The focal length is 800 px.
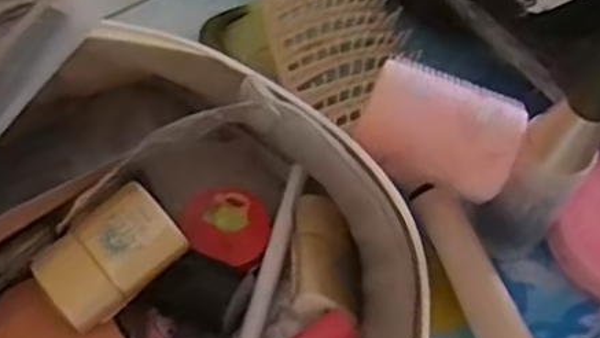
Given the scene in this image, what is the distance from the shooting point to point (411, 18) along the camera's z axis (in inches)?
17.16

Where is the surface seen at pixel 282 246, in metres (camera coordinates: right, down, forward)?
(-0.008, 0.034, 0.354)

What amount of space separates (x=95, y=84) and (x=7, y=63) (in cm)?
4.8

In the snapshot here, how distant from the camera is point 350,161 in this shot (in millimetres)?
319

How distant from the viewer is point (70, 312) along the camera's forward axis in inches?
11.88

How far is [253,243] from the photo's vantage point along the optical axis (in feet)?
1.177

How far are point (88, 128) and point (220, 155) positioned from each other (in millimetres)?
68

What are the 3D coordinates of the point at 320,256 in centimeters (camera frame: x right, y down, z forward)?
(0.8, 3.7, 34.5)

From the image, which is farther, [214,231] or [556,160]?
[214,231]

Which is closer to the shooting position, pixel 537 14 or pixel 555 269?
pixel 555 269

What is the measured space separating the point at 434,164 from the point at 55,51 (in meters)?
0.171

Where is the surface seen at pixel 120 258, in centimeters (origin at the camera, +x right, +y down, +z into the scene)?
(-6.9, 3.5, 30.6)

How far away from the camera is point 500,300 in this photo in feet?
1.180

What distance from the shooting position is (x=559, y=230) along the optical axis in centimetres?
38.3

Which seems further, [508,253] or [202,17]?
[202,17]

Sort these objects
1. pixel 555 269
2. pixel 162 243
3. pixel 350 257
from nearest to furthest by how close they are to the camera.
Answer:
pixel 162 243 < pixel 350 257 < pixel 555 269

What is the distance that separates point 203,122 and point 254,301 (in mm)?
80

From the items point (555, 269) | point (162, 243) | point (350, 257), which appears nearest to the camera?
point (162, 243)

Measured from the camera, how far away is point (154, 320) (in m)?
0.341

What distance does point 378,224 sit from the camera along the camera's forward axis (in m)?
0.317

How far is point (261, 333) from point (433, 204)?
96 millimetres

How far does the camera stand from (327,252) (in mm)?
348

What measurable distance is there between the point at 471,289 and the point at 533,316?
43 mm
